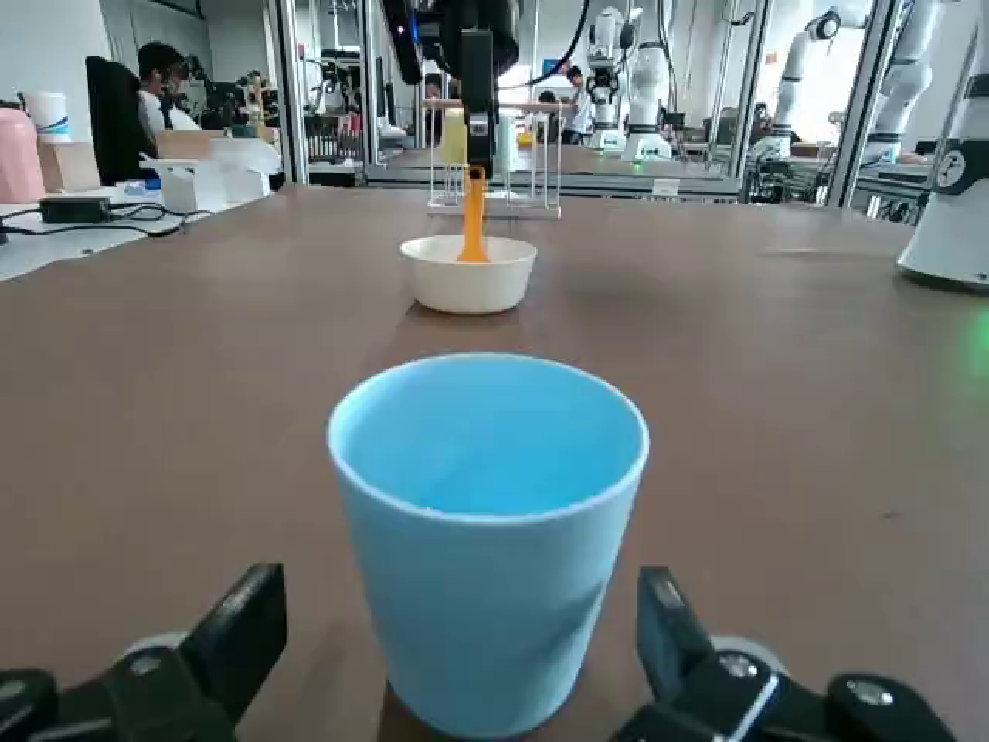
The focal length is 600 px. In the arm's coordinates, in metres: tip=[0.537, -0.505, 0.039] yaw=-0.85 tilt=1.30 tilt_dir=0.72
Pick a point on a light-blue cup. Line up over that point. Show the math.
Light-blue cup: pixel (487, 527)
Going straight down, the gripper lands at: (466, 688)
Error right in the picture: about 0.007 m
Error up in the picture: about -0.030 m, after correcting for the viewing angle (in raw pixels, the point is above the landing spot)
Picture right, in the arm's axes = (cos(yaw), sin(yaw)) = (cos(-0.85), sin(-0.85)) = (0.660, -0.751)
Picture up, in the arm's axes = (-sin(yaw), cos(yaw)) = (0.751, 0.660)
Move = error right * picture right + error up * picture up = 0.007 * (0.660, -0.751) + (-0.030) * (0.751, 0.660) = (-0.018, -0.025) m
Target = tip + move = (0.537, -0.505) + (-0.018, -0.025) = (0.519, -0.530) m
Distance to move = sqrt((-0.018)^2 + (-0.025)^2) = 0.031 m
Already lined up (within 0.02 m)? 0.031 >= 0.02, so no
